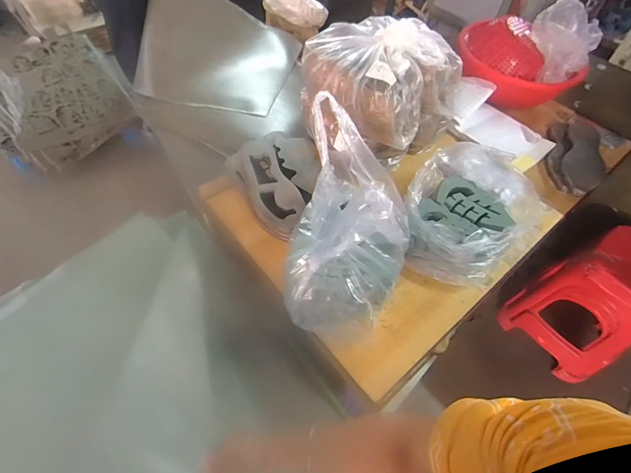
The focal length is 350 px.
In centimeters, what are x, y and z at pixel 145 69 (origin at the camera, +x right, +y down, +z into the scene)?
(-79.9, -79.3, 169.6)

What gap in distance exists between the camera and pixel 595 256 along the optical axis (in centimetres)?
117.1

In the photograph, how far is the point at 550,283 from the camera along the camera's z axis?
1.308m

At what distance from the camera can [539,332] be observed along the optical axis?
1.374 meters

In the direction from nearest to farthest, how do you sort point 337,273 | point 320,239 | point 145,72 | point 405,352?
point 320,239
point 337,273
point 405,352
point 145,72

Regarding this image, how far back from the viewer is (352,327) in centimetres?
67.0

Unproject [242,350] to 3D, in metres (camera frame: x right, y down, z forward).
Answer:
(-0.164, 0.258, 0.802)

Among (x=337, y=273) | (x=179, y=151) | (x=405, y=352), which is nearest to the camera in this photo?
(x=337, y=273)

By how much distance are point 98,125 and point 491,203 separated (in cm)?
200.8

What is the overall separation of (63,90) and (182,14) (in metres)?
0.917

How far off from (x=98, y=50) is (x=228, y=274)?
2211 mm

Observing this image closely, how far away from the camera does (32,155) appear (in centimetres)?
180.5

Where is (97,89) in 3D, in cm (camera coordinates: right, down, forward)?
(-125.2, -84.5, 207.2)

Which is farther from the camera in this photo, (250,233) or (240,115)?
(240,115)

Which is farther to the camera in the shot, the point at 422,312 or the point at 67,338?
the point at 67,338

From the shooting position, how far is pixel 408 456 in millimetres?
389

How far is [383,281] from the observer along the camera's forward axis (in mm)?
617

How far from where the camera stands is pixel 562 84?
1.112m

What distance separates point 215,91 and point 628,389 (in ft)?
7.469

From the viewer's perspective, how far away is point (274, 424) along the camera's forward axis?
2.467ft

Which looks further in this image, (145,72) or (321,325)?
(145,72)

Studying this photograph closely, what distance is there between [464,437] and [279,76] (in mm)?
1854

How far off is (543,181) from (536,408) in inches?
36.92
